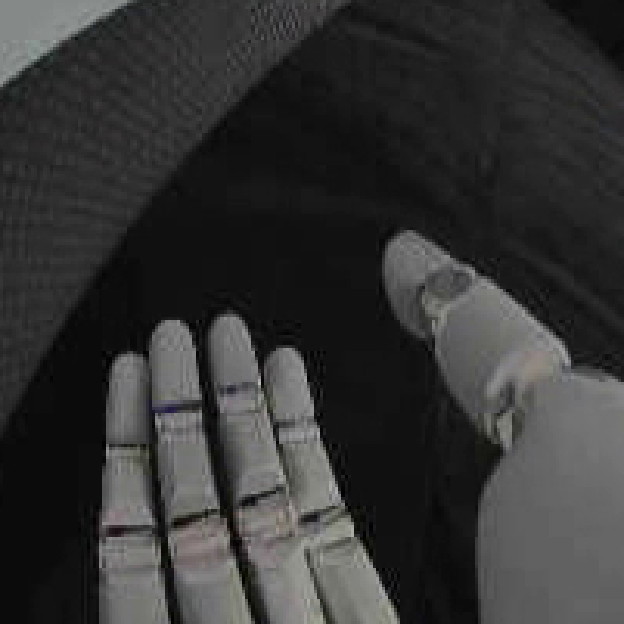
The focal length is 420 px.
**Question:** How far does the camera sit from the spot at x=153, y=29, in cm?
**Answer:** approx. 21.7 cm

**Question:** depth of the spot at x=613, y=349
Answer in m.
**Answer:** approx. 0.701 m

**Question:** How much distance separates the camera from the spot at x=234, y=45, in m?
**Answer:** approx. 0.328 m

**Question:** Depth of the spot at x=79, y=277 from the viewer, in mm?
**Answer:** approx. 256 mm

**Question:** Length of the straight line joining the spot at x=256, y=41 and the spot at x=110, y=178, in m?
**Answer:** approx. 0.189 m

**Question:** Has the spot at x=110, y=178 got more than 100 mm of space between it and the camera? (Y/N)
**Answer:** Y

